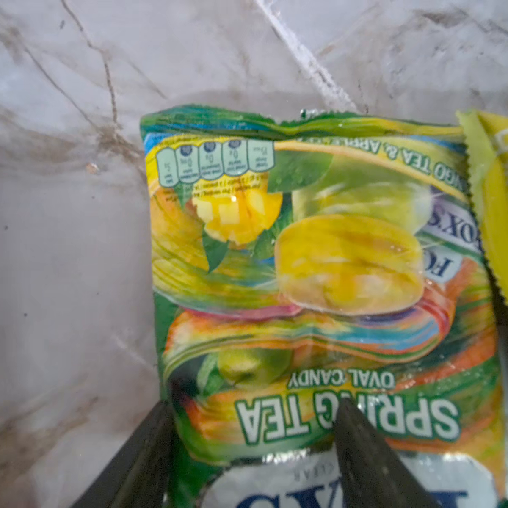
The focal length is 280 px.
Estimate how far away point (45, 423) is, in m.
0.113
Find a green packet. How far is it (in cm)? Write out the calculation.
Position in the image: (321, 281)
Endpoints: (155, 319), (490, 295)
Apparent size = √((490 − 155)² + (319 − 295)²) = 336 px
Real size ≈ 10.6 cm
Distance = focal length × real size / apparent size = 280 × 10.6 / 336 = 8.8 cm
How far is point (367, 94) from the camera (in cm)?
13.3
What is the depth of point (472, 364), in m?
0.087
